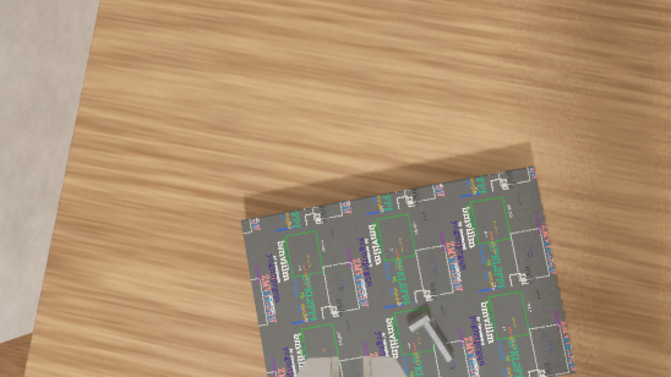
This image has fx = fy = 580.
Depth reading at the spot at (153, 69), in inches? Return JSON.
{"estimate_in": 17.0}
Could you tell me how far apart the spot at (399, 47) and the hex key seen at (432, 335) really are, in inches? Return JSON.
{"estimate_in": 7.9}
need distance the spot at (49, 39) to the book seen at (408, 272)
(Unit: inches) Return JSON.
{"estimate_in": 25.0}
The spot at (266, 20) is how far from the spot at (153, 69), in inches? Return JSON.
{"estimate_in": 3.6}
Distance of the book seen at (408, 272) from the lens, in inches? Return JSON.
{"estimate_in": 15.4}
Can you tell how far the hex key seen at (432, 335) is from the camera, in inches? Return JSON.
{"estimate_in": 15.0}
